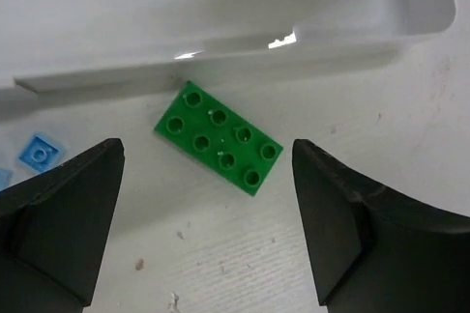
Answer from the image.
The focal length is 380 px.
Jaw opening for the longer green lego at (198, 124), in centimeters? 3.1 cm
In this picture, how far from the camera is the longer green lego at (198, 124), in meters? 0.194 m
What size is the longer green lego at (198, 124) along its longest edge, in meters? 0.061 m
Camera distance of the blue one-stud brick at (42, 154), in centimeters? 18.0 cm
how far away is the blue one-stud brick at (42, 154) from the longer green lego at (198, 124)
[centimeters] 7.7 cm
